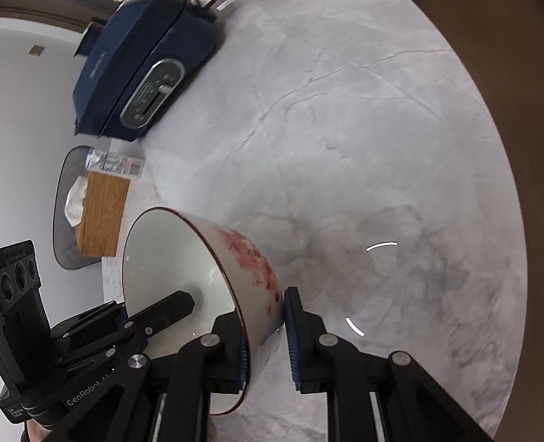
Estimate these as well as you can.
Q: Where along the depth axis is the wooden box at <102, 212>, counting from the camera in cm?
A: approximately 42.1 cm
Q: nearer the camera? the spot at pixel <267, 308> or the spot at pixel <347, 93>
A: the spot at pixel <267, 308>
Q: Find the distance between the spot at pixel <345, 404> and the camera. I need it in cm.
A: approximately 4.6 cm
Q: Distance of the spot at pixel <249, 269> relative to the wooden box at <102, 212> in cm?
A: approximately 47.7 cm
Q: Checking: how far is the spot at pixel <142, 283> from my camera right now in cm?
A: approximately 16.0 cm
